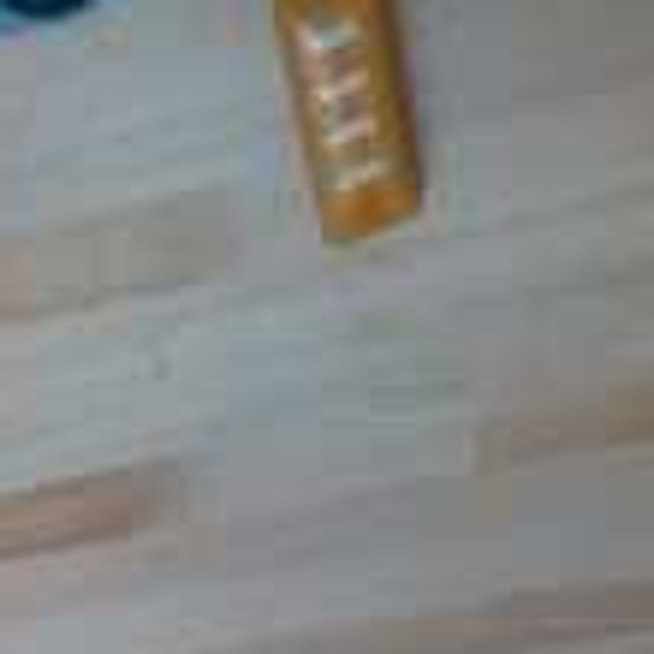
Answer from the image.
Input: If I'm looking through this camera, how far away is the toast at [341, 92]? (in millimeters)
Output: 307 millimeters.
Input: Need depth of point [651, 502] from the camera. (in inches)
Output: 17 inches.
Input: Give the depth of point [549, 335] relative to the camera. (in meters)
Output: 0.38 meters.
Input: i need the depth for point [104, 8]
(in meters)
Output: 0.31 meters.
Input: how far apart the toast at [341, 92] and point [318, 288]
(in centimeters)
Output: 8 centimeters.
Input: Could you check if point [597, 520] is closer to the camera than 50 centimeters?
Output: Yes.
